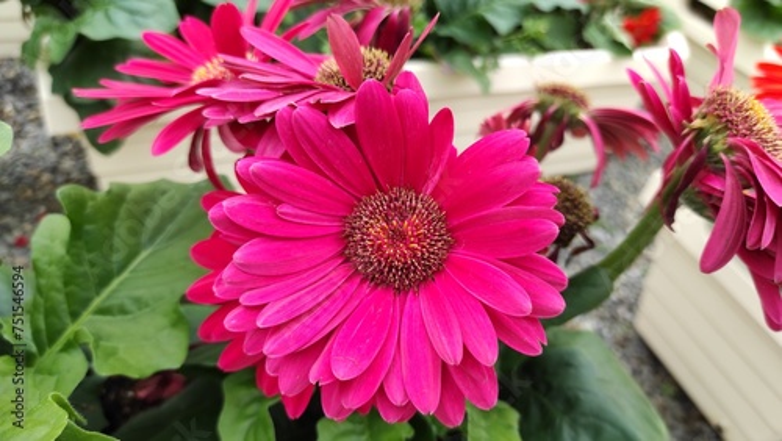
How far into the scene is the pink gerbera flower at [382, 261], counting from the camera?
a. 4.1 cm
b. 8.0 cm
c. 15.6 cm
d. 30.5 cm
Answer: d
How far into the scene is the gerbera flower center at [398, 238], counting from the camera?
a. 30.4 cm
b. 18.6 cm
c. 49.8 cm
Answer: a
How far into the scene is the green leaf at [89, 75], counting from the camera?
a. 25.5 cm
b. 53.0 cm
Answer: b
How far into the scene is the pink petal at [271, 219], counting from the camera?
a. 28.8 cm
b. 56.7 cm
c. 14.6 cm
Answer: a
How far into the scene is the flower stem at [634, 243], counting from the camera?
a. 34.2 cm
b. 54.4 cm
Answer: a
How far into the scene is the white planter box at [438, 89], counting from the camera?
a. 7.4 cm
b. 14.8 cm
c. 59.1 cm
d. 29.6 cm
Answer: c
